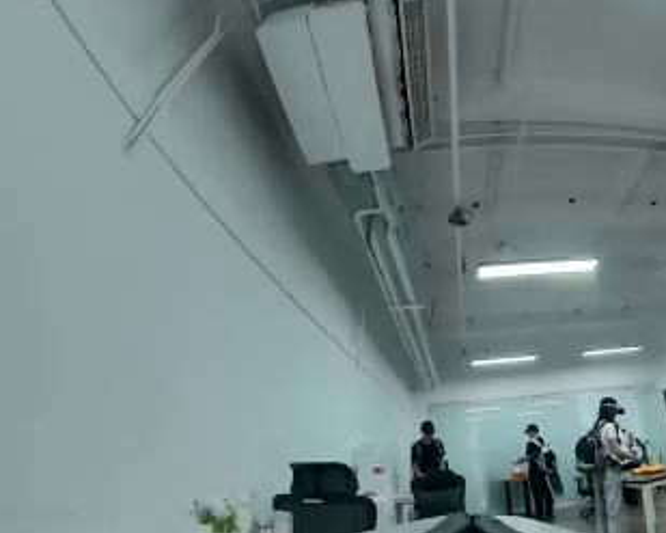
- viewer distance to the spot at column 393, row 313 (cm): 357
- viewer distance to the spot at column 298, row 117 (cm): 191
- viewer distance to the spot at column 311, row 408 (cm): 208
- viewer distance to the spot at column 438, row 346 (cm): 549
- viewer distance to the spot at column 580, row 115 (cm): 197
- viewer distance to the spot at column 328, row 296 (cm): 277
